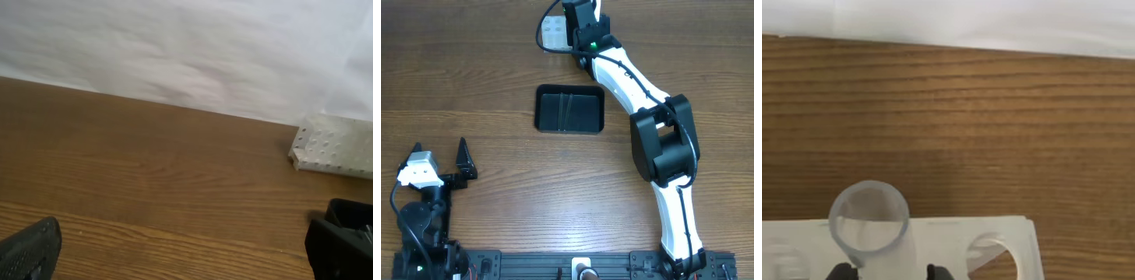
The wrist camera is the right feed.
Between point column 1075, row 254 and point column 1000, row 61, how much farther out is the latter? Answer: 0.055m
Please tell me the depth of point column 766, row 52 as seen from the camera. Answer: 0.252m
Estimate how far point column 766, row 52 lies from point column 966, row 113 in the physical scene. Answer: 0.129m
Under 0.58m from the camera, point column 966, row 113? Answer: yes
Find the distance between point column 1030, row 204 and the camera. Answer: 0.245m
what depth is point column 837, row 4 at Answer: 0.247m
How far off is point column 1030, row 204 from point column 913, row 62? Answer: 0.114m
How much distance separates the camera from point column 913, row 62? Answer: 0.274m
